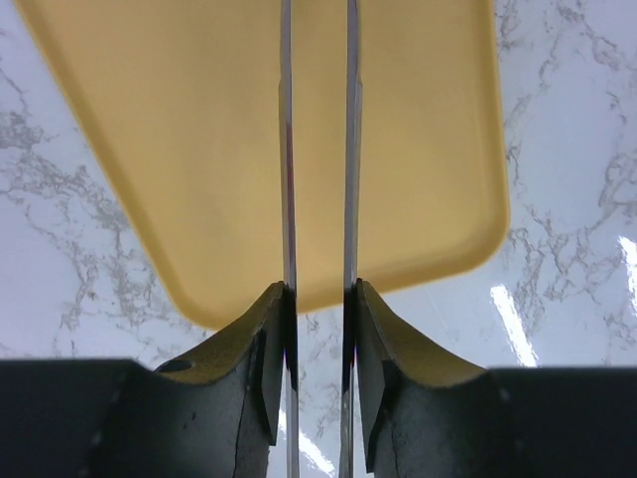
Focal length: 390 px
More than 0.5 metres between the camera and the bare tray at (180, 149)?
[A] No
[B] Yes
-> [A] No
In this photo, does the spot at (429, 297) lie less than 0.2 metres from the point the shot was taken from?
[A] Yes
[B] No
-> [B] No
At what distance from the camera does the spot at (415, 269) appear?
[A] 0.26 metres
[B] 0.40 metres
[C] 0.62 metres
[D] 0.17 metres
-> [A] 0.26 metres
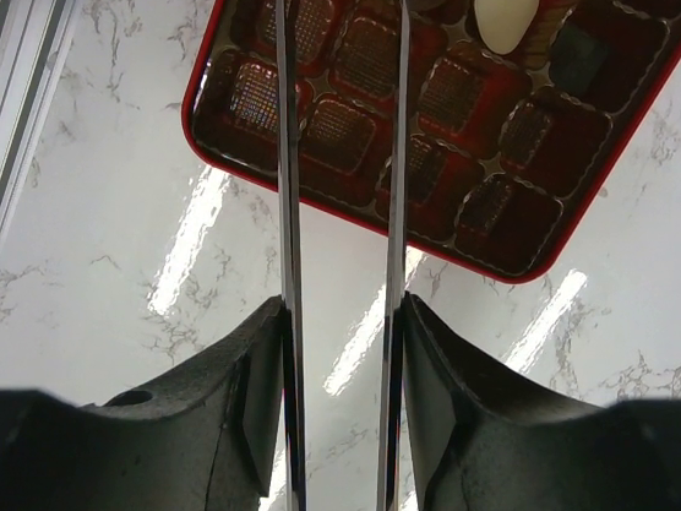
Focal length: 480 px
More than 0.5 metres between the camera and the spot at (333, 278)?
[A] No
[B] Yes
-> [A] No
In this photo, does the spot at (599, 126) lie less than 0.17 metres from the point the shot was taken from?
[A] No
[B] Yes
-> [A] No
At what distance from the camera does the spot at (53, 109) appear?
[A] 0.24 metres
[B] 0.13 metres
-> [A] 0.24 metres
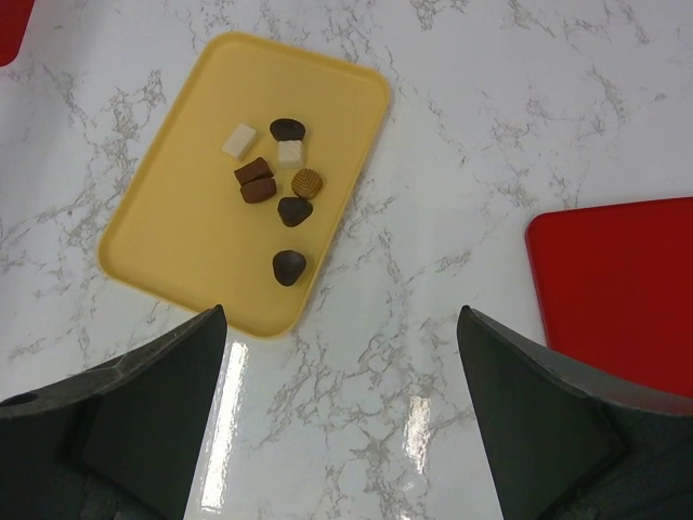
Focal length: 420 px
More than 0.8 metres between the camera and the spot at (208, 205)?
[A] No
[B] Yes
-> [A] No
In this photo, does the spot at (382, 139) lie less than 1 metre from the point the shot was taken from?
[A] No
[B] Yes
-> [B] Yes
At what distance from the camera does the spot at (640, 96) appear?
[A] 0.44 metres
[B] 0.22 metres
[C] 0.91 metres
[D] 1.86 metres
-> [A] 0.44 metres
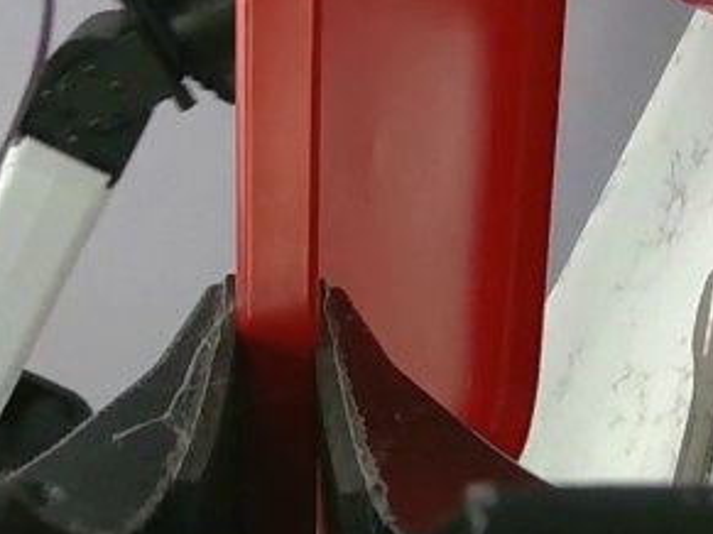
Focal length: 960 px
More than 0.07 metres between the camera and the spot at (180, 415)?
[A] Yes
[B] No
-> [A] Yes
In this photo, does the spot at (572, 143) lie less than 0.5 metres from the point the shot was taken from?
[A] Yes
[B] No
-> [B] No
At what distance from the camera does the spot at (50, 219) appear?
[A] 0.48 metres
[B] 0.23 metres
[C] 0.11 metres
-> [A] 0.48 metres
